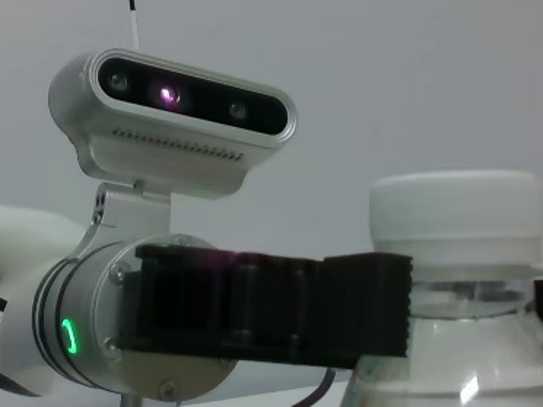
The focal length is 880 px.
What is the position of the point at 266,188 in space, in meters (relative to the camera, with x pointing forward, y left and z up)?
(0.804, 0.005, 0.013)

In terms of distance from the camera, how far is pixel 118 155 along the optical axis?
1.082 ft

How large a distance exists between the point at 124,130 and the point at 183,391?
3.71 inches

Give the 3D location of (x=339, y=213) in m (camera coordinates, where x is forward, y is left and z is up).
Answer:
(0.817, -0.063, -0.009)

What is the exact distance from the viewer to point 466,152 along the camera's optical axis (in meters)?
0.827

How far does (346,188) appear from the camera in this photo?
0.815m

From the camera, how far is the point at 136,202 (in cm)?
35.6

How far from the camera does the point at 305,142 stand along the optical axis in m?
0.804

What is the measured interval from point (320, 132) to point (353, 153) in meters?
0.037

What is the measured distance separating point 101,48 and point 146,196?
0.439 meters

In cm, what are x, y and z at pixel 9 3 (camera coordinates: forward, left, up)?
(75.0, 22.2, 16.9)

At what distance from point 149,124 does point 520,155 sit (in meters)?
0.591

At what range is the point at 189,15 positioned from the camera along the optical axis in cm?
77.5

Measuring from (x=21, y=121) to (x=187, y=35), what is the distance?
0.534 feet

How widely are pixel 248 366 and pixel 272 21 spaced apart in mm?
317

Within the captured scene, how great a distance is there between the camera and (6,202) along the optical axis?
2.511 ft

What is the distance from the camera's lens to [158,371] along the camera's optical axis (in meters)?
0.293

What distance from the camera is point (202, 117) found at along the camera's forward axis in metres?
0.318
